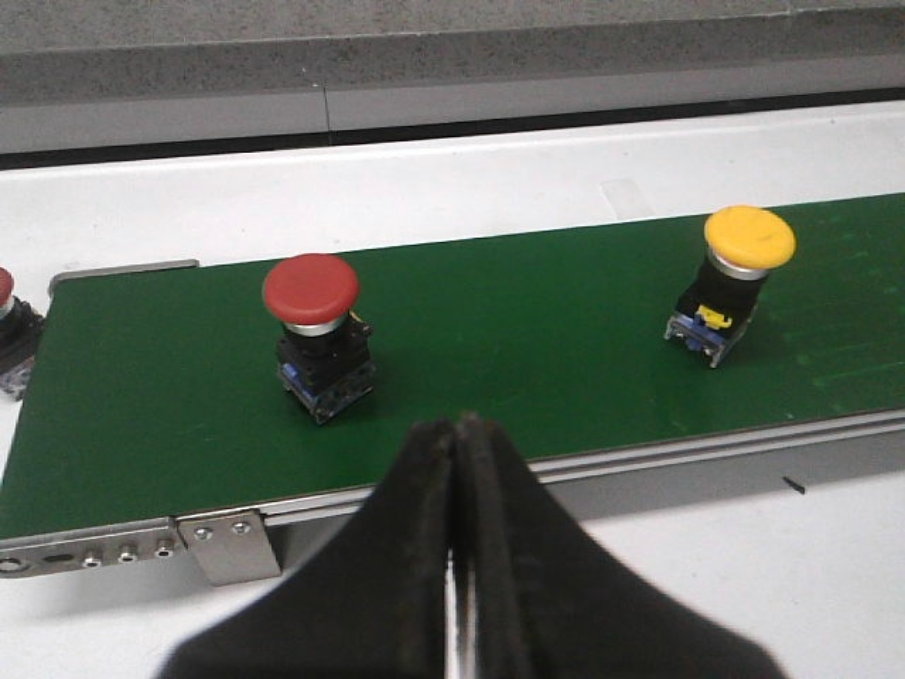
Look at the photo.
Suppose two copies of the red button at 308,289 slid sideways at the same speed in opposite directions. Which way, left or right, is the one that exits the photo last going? right
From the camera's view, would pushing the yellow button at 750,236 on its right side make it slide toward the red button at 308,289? yes
